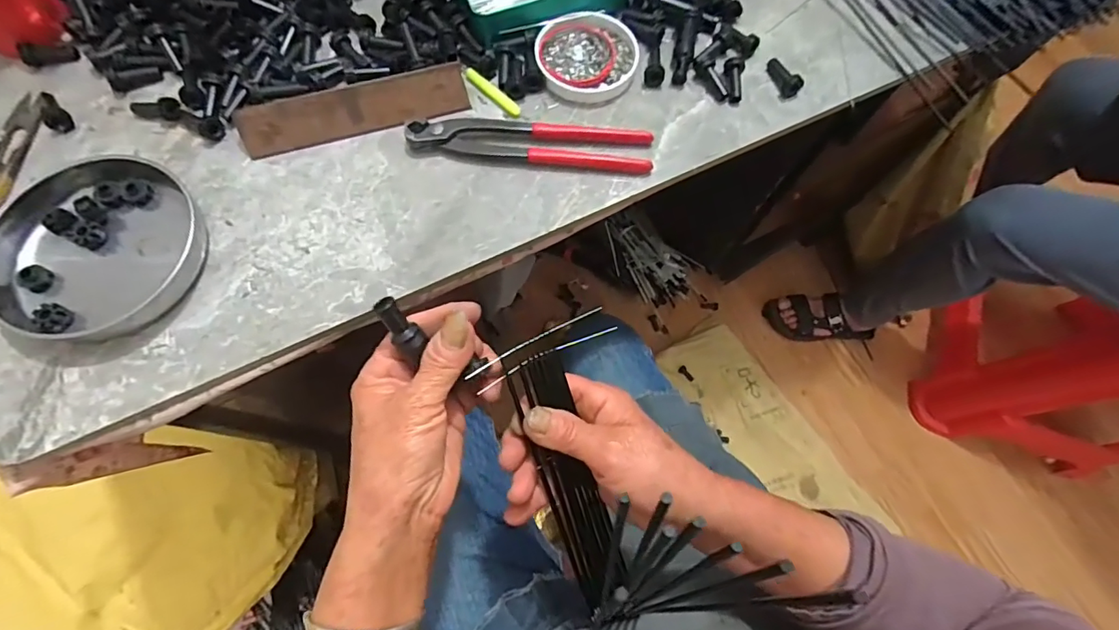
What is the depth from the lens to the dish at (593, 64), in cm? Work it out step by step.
Edges: (534, 56), (640, 56)
Actual size across the view ≈ 9.3 cm
Size in the image = 640 − 534 = 106 px
Focal length ≈ 490 px
Distance from the camera = focal length × actual size ÷ size in the image = 490 × 9.3 ÷ 106 = 43.0 cm
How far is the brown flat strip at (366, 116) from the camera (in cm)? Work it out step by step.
Edges: (239, 135), (464, 82)
Actual size across the view ≈ 18.8 cm
Size in the image = √((464 − 239)² + (135 − 82)²) = 231 px
Distance from the camera = focal length × actual size ÷ size in the image = 490 × 18.8 ÷ 231 = 39.9 cm
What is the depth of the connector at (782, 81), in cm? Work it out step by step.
Edges: (766, 63), (800, 89)
Actual size across the view ≈ 3.7 cm
Size in the image = √((800 − 766)² + (89 − 63)²) = 43 px
Distance from the camera = focal length × actual size ÷ size in the image = 490 × 3.7 ÷ 43 = 42.2 cm
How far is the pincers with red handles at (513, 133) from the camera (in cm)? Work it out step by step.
Edges: (406, 140), (651, 161)
Actual size across the view ≈ 20.0 cm
Size in the image = √((651 − 406)² + (161 − 140)²) = 246 px
Distance from the camera = focal length × actual size ÷ size in the image = 490 × 20.0 ÷ 246 = 39.8 cm
